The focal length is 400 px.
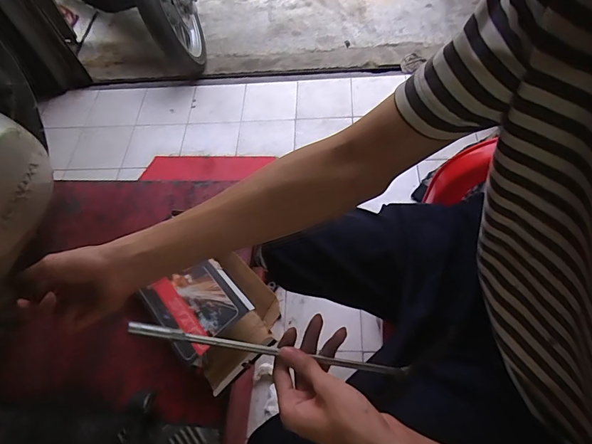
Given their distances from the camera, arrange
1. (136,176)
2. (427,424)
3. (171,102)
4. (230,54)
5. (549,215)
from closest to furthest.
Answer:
(549,215) → (427,424) → (136,176) → (171,102) → (230,54)

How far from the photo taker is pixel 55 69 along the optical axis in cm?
156.0

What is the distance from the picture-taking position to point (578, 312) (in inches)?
14.05

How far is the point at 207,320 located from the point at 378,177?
0.977 ft

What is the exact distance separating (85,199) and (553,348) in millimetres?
741

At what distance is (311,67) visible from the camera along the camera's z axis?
1655 millimetres

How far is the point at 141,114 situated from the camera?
1509 millimetres

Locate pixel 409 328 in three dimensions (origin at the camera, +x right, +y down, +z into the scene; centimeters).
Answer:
(15.4, 14.5, 54.0)

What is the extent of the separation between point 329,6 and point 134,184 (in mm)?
1622

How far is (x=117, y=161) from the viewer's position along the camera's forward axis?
4.626 feet

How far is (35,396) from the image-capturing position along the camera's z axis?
560 mm

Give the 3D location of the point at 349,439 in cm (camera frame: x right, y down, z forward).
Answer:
(4.3, 17.5, 31.9)

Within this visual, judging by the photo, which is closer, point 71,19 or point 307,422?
point 307,422

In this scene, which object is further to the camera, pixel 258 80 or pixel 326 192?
pixel 258 80

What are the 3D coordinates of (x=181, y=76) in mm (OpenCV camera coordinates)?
(-486, -615, 1675)

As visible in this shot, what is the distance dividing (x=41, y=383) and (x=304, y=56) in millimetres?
1552

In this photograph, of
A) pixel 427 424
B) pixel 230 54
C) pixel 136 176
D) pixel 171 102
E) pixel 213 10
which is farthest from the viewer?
pixel 213 10

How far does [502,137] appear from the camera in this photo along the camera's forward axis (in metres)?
0.304

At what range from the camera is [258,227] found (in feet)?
1.254

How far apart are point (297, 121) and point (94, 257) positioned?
3.728ft

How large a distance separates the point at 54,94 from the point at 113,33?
579 mm

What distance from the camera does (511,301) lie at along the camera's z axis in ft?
1.395

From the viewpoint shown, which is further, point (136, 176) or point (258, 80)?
point (258, 80)
